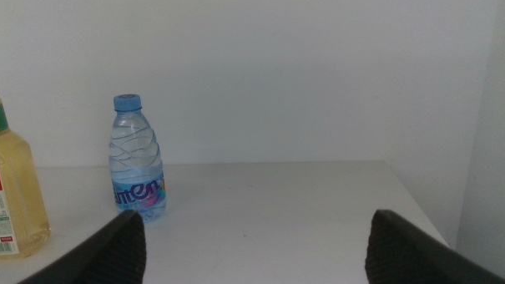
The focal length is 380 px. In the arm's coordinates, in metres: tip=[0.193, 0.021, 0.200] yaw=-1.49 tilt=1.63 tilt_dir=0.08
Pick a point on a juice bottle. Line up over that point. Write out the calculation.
Juice bottle: at (0, 184)
Going straight down, the gripper lands: below the image
Error right in the image ≈ -0.255 m
Error up in the image ≈ 0.249 m
Image right, in the arm's axes = (cos(yaw), sin(yaw)) = (cos(-1.49), sin(-1.49)) = (0.081, -0.997)
Image up, in the arm's axes = (-sin(yaw), cos(yaw)) = (0.997, 0.081)
Move = error right × image right + error up × image up = -0.255 × (0.081, -0.997) + 0.249 × (0.997, 0.081) = (0.228, 0.274) m
Goal = tip + move = (0.193, 0.021) + (0.228, 0.274) = (0.421, 0.295) m
Length of the move = √(0.228² + 0.274²) = 0.356 m
Lined up before the move (within 0.02 m)? 0.356 ≥ 0.02, so no
